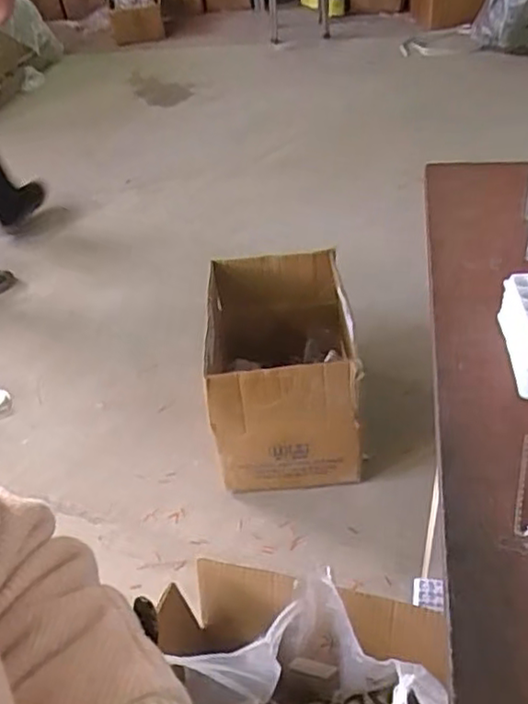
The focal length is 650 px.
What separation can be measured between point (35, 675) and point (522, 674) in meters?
0.23

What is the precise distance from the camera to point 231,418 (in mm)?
1182

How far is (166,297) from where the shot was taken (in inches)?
69.96

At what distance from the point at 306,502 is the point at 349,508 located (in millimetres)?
85

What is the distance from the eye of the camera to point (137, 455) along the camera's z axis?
4.769 feet

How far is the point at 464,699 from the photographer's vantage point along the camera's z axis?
316mm

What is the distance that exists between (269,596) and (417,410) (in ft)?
2.55

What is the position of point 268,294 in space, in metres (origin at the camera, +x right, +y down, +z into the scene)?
(0.009, -0.124, 1.413)

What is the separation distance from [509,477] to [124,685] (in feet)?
0.85

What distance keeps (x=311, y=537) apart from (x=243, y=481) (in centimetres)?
17.3

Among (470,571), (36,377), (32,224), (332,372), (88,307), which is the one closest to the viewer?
(470,571)

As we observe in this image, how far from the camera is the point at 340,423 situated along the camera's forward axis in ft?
3.81

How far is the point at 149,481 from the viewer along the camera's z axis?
137.5 cm

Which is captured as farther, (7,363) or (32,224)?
(32,224)

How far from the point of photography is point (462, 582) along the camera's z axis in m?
0.36

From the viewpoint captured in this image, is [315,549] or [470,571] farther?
[315,549]

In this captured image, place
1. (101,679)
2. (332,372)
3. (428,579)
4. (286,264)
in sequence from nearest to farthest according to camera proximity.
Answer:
(101,679) → (428,579) → (332,372) → (286,264)

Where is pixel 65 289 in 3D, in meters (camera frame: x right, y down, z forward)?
(-0.578, -0.182, 1.936)

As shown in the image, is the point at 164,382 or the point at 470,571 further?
the point at 164,382

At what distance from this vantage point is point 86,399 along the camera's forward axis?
161.1 cm

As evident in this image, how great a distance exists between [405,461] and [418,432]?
13.6cm

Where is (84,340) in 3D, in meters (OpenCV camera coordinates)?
(-0.487, -0.029, 1.792)

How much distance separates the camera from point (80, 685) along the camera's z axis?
278 mm
